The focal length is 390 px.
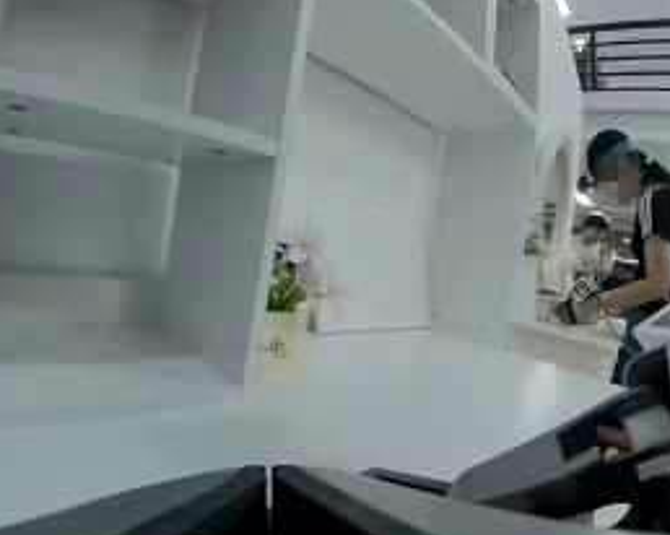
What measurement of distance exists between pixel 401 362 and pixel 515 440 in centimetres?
25.6

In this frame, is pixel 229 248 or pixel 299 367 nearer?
pixel 229 248

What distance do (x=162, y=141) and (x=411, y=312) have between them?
2.419 feet

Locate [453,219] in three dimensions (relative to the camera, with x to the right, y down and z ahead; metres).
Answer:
(0.296, -0.120, 0.983)

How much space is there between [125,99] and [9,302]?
312mm

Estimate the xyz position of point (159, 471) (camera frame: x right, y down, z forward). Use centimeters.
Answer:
(-11.4, 13.9, 22.7)

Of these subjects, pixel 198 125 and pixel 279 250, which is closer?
pixel 198 125

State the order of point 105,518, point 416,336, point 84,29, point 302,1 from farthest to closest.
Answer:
1. point 416,336
2. point 84,29
3. point 302,1
4. point 105,518

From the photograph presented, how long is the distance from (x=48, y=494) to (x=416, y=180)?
35.98 inches

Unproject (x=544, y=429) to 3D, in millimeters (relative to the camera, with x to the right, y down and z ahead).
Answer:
(255, 190, 435)

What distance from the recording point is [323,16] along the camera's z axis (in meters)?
0.522

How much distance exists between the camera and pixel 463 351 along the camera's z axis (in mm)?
789

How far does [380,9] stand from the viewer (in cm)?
48.6

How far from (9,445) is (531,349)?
1498 mm

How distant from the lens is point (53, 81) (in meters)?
0.207

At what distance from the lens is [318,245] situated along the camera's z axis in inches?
18.42

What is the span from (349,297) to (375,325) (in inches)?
15.14

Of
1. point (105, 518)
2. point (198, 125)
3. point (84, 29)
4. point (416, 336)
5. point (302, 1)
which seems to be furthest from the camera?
point (416, 336)

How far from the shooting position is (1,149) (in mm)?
346

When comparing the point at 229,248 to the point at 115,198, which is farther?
the point at 115,198

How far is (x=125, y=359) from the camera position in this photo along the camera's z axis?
1.217 feet

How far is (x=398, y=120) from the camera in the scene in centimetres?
86.3

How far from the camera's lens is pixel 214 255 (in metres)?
0.418
